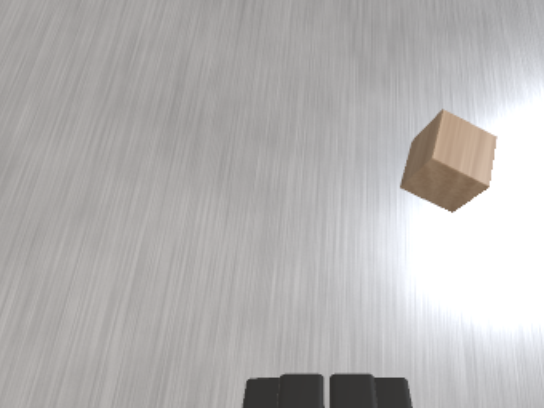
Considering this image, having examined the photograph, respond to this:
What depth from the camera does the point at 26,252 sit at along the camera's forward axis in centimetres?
20.1

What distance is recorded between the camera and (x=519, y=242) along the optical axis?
0.867ft

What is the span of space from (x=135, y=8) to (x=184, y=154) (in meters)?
0.09

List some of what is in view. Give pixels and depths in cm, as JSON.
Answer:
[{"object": "cube", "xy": [450, 162], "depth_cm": 23.1}]

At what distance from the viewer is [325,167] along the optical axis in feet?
0.83

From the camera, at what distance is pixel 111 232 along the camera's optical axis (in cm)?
21.2

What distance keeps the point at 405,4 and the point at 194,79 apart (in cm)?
15.8

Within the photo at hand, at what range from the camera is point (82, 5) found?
0.832ft

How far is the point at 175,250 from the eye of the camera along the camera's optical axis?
21.5 cm

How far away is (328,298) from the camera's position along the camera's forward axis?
22.3 cm

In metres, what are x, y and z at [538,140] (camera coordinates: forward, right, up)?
(0.301, 0.168, 0.040)

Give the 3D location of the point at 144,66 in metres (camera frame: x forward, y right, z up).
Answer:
(0.249, -0.061, 0.067)

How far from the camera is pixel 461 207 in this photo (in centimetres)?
26.4
